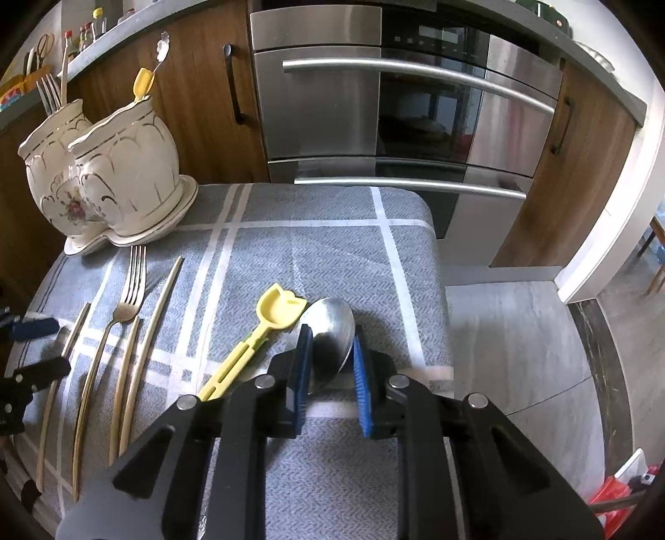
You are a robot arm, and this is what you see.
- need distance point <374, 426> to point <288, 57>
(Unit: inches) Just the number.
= 17.8
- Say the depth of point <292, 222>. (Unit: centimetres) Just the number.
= 19.5
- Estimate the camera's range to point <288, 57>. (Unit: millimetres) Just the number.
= 293
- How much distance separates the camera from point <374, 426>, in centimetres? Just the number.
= 6.5
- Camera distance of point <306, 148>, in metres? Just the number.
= 0.429
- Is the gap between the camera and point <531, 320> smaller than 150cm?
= Yes
